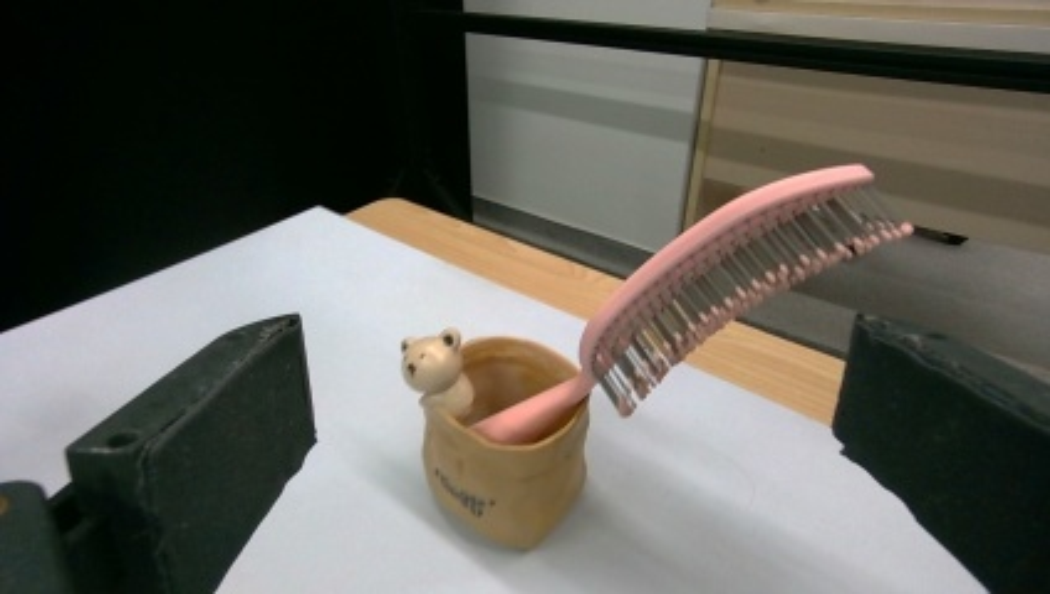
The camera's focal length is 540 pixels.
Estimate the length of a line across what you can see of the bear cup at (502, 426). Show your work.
Physical span ~ 10.3 cm
Edges: (483, 337), (529, 547)
Apparent span = sqrt((529 - 483)**2 + (547 - 337)**2) = 215 px
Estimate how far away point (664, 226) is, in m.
1.510
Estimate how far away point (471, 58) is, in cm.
164.8
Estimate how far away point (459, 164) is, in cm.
153.3
